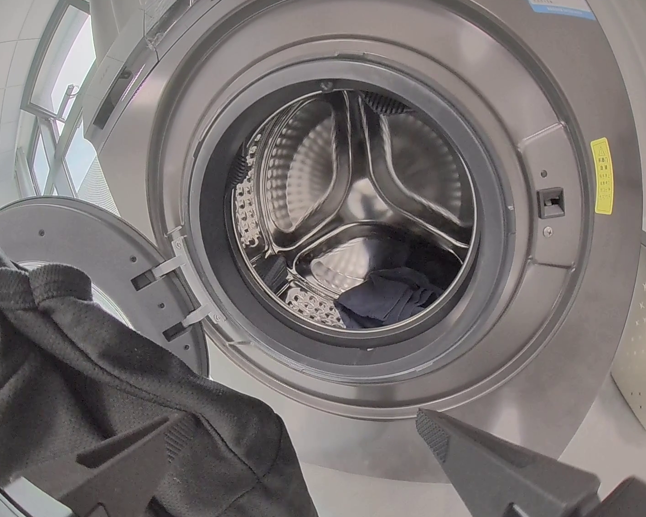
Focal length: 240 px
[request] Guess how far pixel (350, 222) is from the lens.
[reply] 48 cm
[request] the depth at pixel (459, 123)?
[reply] 14 cm
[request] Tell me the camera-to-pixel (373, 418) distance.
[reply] 27 cm
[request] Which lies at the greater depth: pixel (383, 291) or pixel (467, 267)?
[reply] pixel (383, 291)
